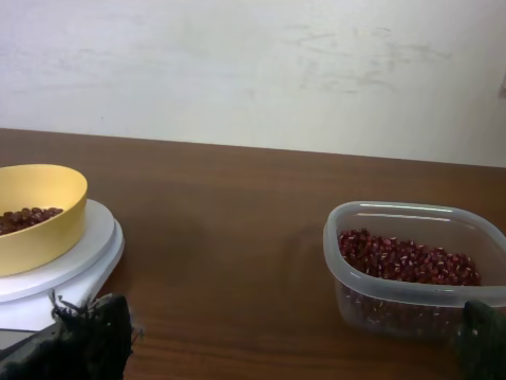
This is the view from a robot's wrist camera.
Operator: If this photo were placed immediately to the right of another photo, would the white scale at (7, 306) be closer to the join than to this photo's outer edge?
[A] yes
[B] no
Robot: [A]
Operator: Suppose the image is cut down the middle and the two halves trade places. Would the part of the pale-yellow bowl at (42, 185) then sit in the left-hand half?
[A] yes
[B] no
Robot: [B]
